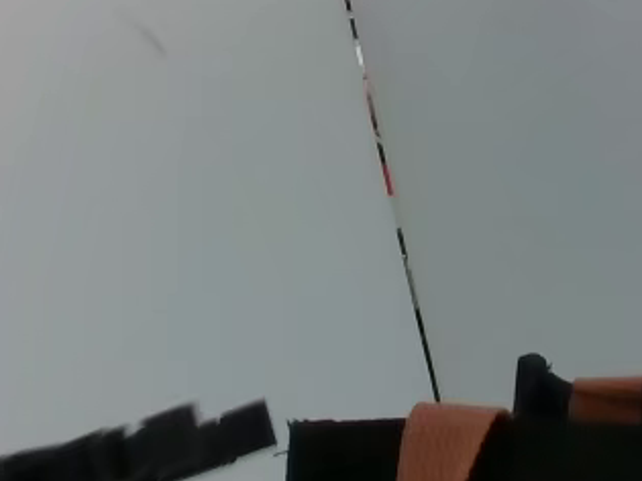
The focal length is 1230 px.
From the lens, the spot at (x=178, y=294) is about 92.0 cm away.
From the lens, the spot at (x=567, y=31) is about 76.3 cm away.
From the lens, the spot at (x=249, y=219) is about 94.4 cm away.
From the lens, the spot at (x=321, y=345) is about 95.8 cm away.
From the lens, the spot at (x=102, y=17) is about 91.8 cm away.
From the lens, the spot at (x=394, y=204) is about 98.0 cm away.
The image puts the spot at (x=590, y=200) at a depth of 77.0 cm.
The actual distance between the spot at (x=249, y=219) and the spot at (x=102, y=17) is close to 18.2 cm.
